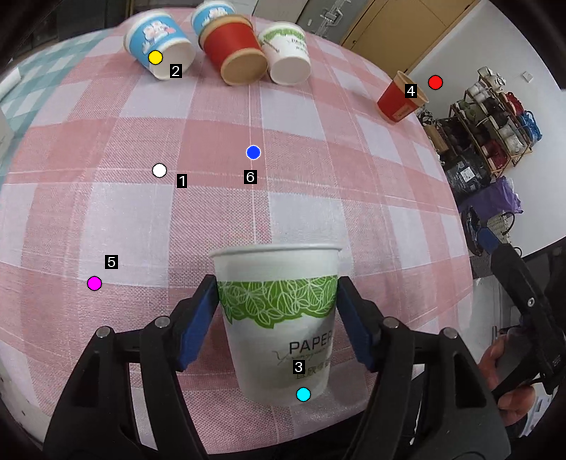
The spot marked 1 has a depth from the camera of 157 mm.
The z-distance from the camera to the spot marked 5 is 110 mm.
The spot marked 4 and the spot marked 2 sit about 2713 mm from each other.
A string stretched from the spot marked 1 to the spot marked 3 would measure 187 mm.
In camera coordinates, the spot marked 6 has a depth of 196 mm.
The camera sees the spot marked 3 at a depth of 87 mm.
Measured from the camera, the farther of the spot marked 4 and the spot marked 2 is the spot marked 4.
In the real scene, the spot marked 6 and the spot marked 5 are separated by 176 mm, point to point.
